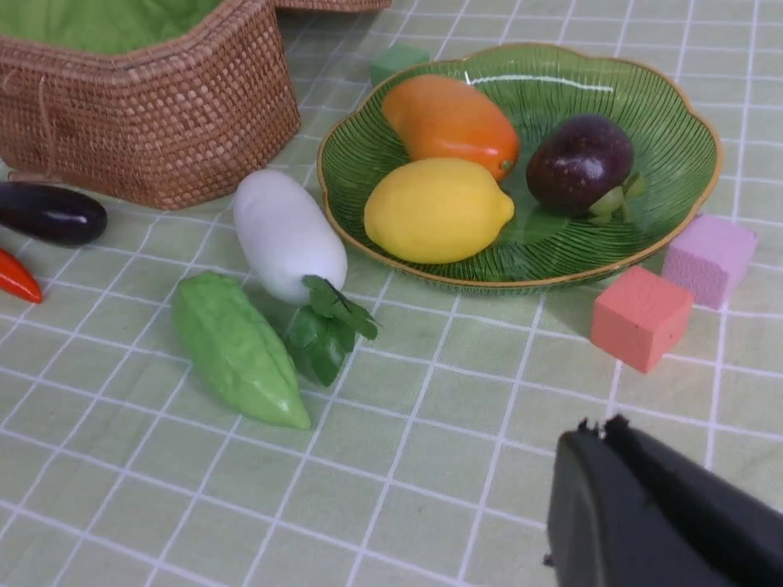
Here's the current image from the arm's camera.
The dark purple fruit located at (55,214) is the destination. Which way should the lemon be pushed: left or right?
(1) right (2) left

(2)

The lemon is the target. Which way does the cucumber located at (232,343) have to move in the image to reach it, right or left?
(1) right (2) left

(1)

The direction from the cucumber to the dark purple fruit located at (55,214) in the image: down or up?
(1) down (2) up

(2)

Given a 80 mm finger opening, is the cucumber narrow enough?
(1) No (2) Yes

(2)

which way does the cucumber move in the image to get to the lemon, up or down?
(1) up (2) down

(1)

